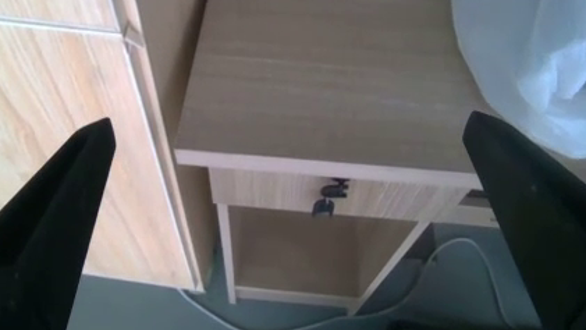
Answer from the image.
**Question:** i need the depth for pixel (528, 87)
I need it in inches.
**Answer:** Around 16.5 in.

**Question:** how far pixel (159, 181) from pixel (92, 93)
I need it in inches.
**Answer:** Around 6.7 in.

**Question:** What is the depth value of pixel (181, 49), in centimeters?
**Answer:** Around 51.8 cm.

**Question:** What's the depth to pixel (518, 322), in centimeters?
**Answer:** Around 108.1 cm.

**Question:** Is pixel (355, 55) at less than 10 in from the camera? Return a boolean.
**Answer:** False

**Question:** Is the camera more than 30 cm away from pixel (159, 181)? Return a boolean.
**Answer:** True

